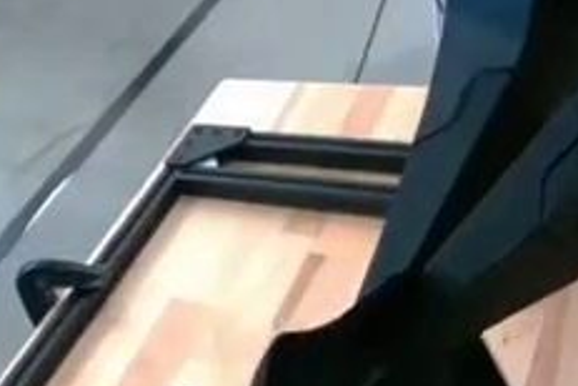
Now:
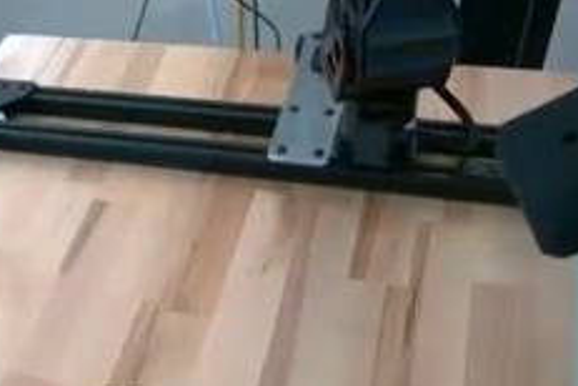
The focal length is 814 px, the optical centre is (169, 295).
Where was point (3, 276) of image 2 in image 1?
[209, 332]
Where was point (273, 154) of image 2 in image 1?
hidden
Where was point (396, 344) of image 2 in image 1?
out of view
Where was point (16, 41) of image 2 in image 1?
[231, 86]
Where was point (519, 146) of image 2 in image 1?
moved
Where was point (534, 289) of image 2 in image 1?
out of view
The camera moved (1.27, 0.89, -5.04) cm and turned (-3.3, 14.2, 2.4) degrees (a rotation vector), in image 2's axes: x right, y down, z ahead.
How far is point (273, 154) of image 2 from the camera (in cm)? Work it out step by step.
In image 1: hidden, so can't triangulate
Depth by eye: about 66.7 cm
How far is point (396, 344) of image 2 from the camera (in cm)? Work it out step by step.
In image 1: out of view, so can't triangulate
Depth by eye: about 55.7 cm
